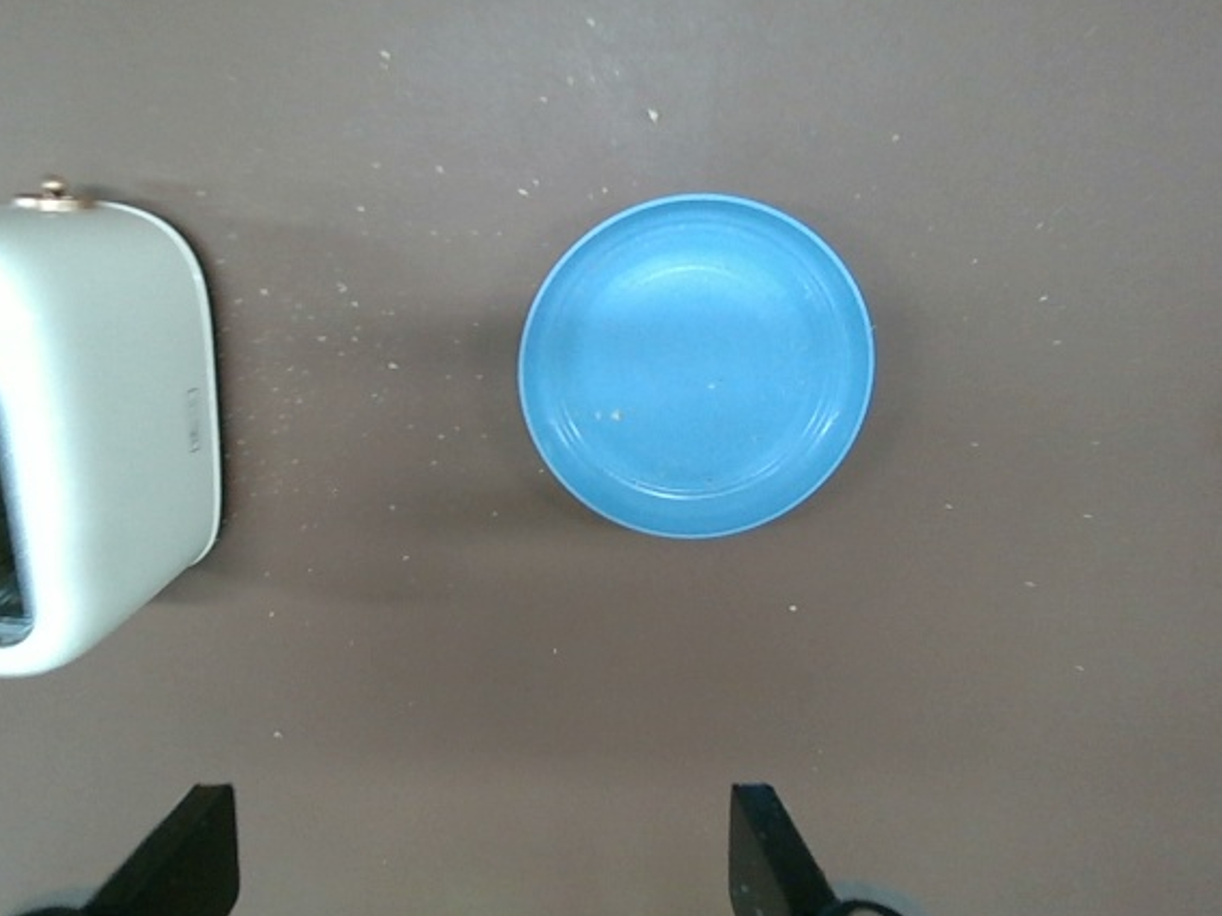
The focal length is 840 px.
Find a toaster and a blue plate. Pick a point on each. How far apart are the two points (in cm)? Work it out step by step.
Toaster: at (31, 442), depth ≈ 37.1 cm
Blue plate: at (697, 356), depth ≈ 48.7 cm
Difference across the image ≈ 32.4 cm
Depth difference = 48.7 - 37.1 = 11.6 cm
Distance = √(difference across the image² + depth difference²) = √(32.4² + 11.6²) = 34.4 cm
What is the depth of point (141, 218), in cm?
46.5
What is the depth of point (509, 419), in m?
0.518
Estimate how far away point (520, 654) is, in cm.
57.5
